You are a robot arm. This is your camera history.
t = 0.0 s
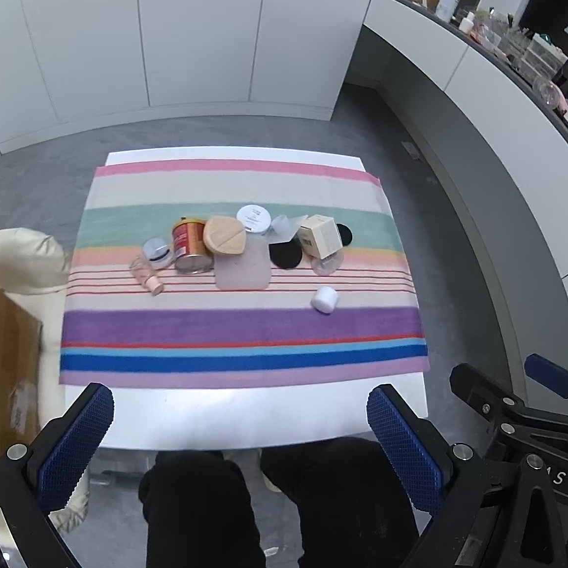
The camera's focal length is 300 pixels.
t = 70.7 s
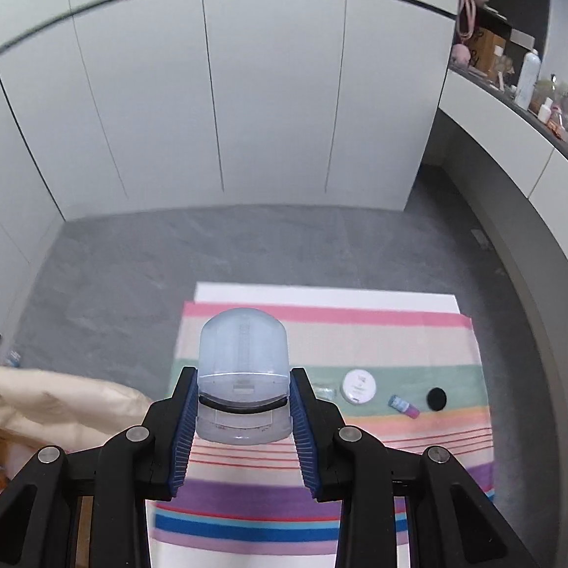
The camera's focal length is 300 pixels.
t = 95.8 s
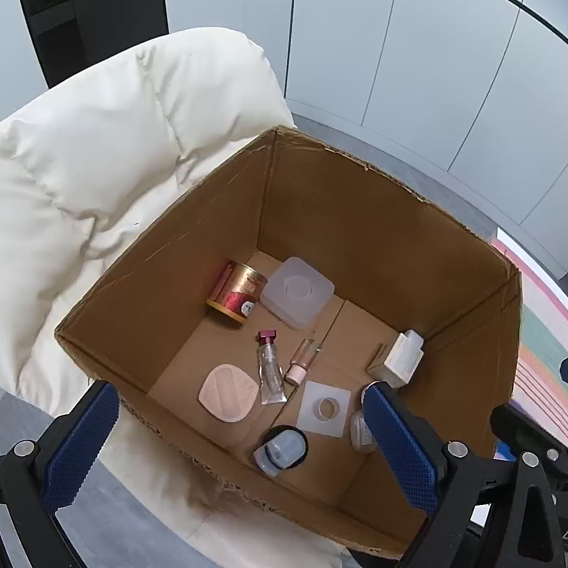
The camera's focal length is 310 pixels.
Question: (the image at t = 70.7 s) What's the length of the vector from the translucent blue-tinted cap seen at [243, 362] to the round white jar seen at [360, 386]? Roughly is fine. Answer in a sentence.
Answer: They're about 0.40m apart.

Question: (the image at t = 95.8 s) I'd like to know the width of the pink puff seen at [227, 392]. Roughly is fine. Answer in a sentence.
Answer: It measures about 0.07m.

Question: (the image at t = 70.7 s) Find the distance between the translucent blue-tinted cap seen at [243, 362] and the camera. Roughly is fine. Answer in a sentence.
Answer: It's about 0.12m away.

